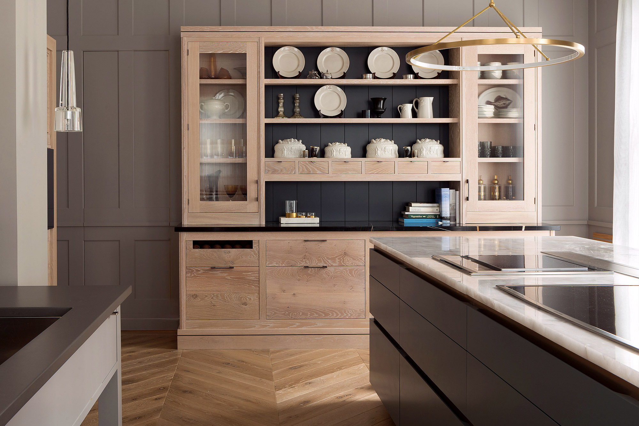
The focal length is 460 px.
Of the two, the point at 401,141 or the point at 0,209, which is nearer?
the point at 0,209

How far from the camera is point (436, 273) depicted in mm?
1509

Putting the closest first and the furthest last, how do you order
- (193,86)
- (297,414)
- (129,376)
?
1. (297,414)
2. (129,376)
3. (193,86)

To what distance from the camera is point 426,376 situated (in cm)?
171

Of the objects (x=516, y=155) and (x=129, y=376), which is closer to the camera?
(x=129, y=376)

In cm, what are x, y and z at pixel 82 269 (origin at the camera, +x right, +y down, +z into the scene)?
(-194, 46, 377)

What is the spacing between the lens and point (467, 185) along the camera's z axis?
354 centimetres

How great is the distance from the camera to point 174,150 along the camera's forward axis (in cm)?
375

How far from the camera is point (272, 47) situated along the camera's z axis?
3727 mm

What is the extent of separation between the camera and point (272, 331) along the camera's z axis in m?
3.32

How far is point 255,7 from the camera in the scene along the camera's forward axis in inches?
146

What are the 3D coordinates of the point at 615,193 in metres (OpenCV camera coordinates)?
(2.22, -0.15, 3.45)

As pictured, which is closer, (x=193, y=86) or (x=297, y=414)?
(x=297, y=414)

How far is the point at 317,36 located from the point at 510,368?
2.96m

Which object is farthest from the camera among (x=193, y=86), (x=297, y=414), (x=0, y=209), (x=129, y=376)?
(x=193, y=86)

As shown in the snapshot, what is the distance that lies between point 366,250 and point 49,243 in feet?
7.27

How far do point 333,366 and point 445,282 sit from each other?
1.78 metres

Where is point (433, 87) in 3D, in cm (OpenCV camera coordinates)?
(94, -104, 380)

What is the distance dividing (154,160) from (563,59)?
9.77 ft

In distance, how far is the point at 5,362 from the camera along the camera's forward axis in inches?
33.3

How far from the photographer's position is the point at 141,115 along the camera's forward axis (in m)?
3.73

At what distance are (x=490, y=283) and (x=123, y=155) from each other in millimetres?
3263

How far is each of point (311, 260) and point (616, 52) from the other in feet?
8.96
